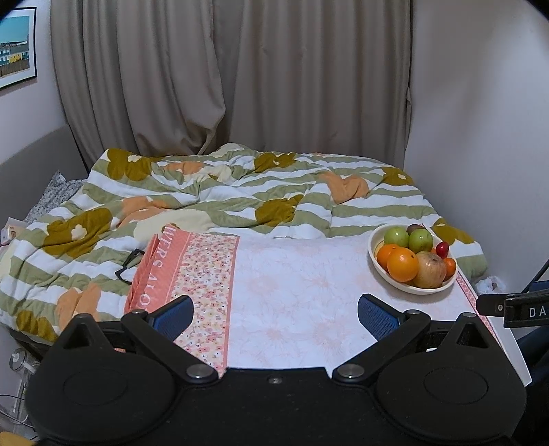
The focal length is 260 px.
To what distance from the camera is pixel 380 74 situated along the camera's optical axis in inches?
46.88

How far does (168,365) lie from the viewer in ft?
0.20

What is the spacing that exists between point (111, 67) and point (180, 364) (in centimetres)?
164.7

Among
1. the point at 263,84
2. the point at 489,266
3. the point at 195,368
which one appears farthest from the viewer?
the point at 263,84

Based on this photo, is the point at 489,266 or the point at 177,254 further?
the point at 489,266

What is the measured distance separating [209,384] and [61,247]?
1019 millimetres

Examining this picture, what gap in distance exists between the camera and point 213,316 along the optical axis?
1.286ft

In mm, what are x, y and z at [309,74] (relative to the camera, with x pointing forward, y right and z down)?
(1217, 194, -927)

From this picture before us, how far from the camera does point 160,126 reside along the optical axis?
125.0 cm

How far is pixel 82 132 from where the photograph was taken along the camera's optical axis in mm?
1175

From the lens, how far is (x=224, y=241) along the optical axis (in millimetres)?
559

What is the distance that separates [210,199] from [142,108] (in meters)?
0.77

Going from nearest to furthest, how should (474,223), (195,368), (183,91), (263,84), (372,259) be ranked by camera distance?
(195,368), (372,259), (474,223), (183,91), (263,84)

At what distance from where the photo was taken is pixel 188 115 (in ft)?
4.01

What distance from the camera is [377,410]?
46mm

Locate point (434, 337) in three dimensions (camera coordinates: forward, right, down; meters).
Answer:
(0.085, 0.066, 0.040)

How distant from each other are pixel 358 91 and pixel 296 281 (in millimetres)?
1351

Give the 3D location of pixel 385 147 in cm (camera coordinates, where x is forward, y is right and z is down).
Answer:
(150.2, 73.1, -61.0)

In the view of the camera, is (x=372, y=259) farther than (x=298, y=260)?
No

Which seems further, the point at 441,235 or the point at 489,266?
the point at 489,266

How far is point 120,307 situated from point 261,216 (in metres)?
0.56

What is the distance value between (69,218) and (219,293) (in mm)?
864

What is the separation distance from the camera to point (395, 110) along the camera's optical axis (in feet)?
4.25
